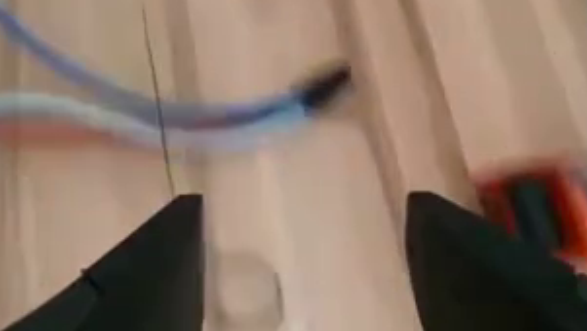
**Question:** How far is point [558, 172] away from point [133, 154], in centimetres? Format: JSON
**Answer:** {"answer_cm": 24.5}

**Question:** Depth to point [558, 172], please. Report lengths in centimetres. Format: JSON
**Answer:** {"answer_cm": 36.8}

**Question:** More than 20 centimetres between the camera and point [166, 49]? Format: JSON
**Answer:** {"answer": true}

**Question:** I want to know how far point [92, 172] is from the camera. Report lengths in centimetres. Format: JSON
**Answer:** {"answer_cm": 36.4}

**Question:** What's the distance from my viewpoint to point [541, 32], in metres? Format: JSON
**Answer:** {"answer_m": 0.458}

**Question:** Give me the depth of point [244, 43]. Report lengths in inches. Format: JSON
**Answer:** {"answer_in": 16.1}

